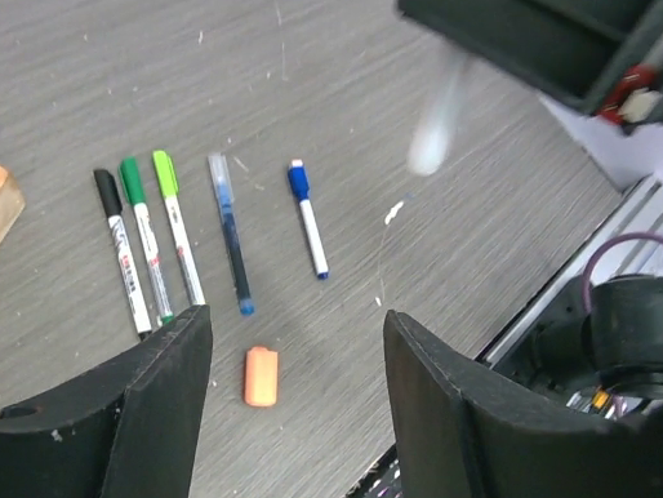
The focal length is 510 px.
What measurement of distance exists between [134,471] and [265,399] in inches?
11.78

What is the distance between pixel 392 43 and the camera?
0.567 metres

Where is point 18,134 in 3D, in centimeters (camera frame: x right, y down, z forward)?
(-24.5, -9.0, 38.2)

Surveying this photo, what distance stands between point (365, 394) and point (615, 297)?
20.5cm

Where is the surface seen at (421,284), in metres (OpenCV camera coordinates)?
(0.082, 0.033, 0.472)

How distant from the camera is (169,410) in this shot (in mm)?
101

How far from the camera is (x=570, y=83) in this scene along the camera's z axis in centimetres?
17.4

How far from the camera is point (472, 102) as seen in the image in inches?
22.88

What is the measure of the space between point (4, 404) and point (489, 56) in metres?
0.350

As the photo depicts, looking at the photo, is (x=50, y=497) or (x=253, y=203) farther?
(x=253, y=203)

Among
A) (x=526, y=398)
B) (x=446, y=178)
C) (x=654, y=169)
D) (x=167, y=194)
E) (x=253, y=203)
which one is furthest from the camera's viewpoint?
(x=654, y=169)

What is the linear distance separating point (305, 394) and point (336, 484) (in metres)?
0.071

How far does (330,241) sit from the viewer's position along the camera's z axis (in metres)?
0.453

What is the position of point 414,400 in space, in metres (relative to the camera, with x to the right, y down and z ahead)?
(0.018, 0.033, 0.109)

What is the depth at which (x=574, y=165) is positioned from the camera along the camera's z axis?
60.9cm

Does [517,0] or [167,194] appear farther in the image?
[167,194]

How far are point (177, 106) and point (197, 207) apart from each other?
98mm

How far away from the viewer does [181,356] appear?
4.34 inches

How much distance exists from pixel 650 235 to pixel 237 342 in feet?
1.521

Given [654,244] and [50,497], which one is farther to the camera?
[654,244]

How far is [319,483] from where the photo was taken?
0.378 metres

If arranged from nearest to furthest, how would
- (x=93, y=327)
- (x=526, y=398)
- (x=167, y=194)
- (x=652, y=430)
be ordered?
1. (x=652, y=430)
2. (x=526, y=398)
3. (x=93, y=327)
4. (x=167, y=194)

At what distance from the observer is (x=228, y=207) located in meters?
0.419
